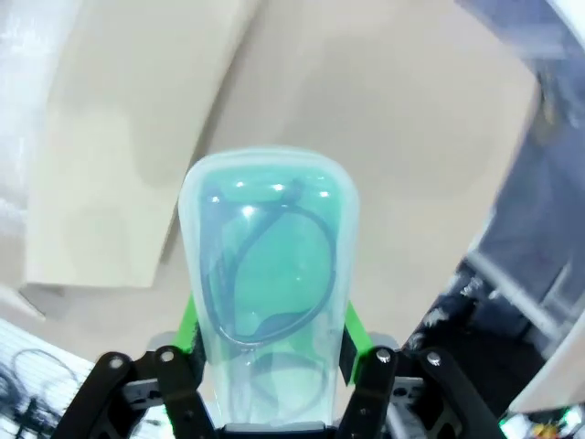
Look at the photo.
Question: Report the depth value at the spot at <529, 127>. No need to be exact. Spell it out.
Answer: one thousand two hundred sixty-one millimetres

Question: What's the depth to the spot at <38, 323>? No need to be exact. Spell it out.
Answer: three hundred forty-six millimetres

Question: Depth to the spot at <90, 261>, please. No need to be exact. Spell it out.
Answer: two hundred fifty-four millimetres

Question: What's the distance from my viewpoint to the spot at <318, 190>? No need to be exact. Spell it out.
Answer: one hundred seven millimetres

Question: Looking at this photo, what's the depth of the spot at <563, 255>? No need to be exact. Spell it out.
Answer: one thousand six hundred twelve millimetres

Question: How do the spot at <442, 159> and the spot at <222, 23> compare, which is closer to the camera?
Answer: the spot at <222, 23>

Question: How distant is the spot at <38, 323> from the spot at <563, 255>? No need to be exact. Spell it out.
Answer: two thousand four hundred forty-three millimetres

